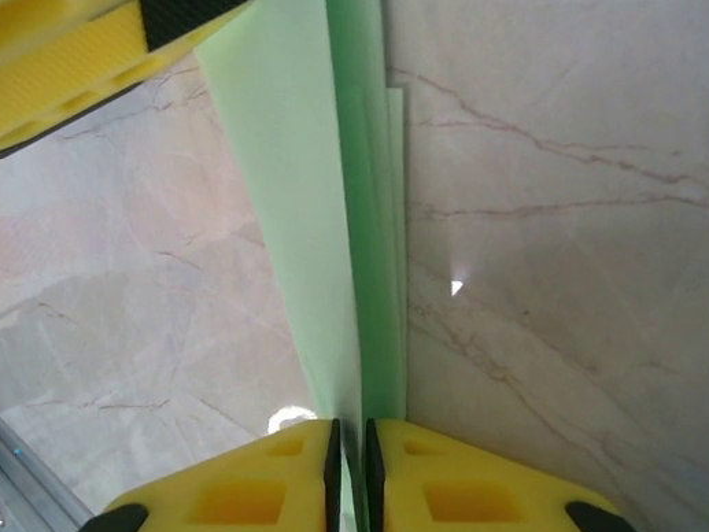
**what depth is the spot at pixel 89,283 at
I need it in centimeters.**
It's roughly 16.3 cm from the lens.

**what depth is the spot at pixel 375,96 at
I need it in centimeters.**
It's roughly 7.7 cm from the lens.

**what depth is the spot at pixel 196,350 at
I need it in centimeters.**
It's roughly 13.3 cm from the lens.

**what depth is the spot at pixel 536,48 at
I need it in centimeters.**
It's roughly 6.2 cm from the lens.

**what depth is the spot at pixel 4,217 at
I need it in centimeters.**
It's roughly 19.7 cm from the lens.

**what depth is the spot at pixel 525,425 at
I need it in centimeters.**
It's roughly 7.9 cm from the lens.

